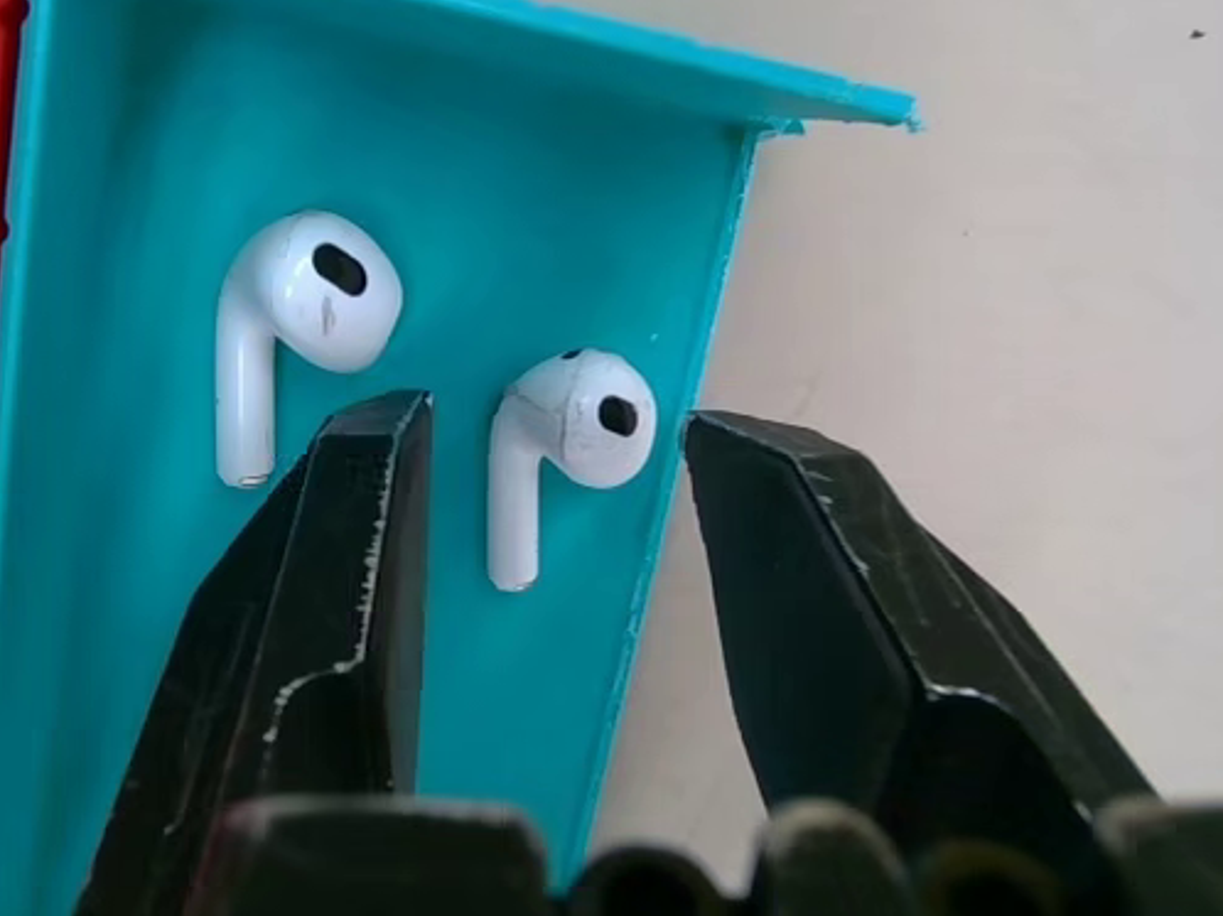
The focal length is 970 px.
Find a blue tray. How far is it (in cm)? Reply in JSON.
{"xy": [158, 229], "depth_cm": 10.8}
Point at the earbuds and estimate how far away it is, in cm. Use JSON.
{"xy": [568, 430], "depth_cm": 10.8}
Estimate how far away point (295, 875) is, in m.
0.051
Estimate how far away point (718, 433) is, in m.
0.105
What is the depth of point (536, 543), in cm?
12.1
